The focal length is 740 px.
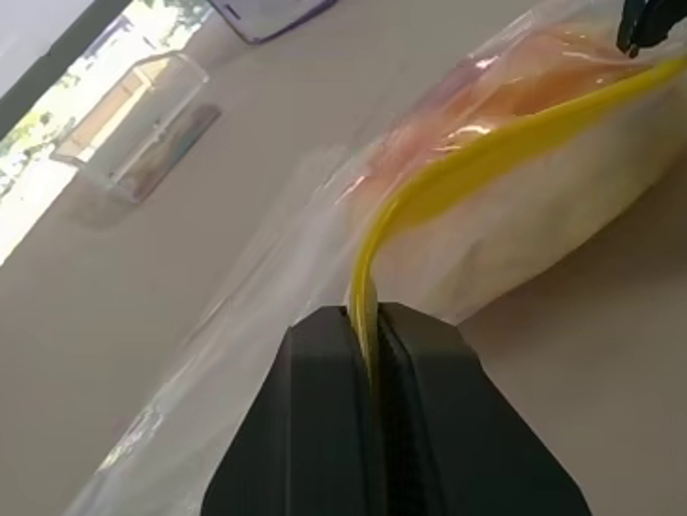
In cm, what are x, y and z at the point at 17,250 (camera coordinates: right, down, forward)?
(-24.6, -0.5, 54.6)

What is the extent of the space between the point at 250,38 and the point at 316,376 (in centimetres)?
42.3

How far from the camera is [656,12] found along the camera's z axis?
0.154 m

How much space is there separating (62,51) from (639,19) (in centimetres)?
82.0

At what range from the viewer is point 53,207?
0.558 meters

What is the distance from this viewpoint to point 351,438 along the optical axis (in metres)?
0.069

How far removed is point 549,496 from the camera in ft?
0.212

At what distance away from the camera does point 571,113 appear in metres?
0.146

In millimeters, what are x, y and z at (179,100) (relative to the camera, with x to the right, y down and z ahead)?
(-100, -96, 449)

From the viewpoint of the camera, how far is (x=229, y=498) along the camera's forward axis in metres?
0.067

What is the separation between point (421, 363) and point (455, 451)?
0.040 ft

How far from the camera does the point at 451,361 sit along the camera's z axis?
78 millimetres

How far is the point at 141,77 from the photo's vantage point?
0.456 meters

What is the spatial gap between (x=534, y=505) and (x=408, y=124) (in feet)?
0.452

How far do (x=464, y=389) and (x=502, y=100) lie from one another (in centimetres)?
11.1

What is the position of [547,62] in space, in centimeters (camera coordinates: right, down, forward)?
(4.5, -4.4, 17.0)

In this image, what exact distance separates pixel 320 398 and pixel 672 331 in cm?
10.4

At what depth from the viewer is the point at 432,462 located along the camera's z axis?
0.066 meters
